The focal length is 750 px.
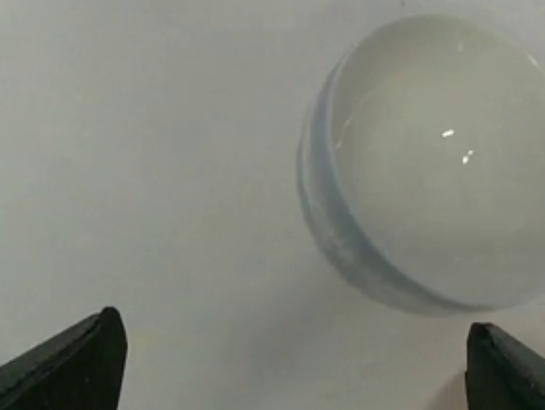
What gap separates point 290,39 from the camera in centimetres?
37.3

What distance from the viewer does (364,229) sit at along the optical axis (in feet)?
0.882

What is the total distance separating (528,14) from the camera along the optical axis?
1.297ft

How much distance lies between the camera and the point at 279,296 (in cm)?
34.8

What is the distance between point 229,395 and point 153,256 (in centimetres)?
7.2

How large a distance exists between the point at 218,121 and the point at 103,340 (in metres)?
0.232

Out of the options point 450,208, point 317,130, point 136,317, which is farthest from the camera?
point 450,208

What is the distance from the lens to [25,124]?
0.348 metres

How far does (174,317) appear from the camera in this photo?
34.0 cm

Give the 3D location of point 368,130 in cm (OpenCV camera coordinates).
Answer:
(4.7, -3.6, 36.1)

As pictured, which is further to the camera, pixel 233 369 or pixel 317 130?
pixel 233 369

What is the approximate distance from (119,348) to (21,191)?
0.211m

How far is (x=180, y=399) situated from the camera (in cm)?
33.3

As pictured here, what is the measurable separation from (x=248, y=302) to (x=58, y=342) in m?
0.220

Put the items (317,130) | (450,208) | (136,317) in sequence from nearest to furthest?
(317,130), (136,317), (450,208)

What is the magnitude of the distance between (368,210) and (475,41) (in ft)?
0.314

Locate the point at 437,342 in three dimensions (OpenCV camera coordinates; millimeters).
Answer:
(80, 66, 353)

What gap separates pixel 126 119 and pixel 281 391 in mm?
145

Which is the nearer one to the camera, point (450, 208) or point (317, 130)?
point (317, 130)

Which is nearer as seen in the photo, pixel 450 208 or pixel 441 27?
pixel 441 27

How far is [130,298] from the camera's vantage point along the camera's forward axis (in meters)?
0.339

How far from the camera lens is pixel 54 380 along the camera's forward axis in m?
0.114

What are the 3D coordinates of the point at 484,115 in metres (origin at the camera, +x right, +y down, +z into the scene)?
(0.096, -0.040, 0.334)
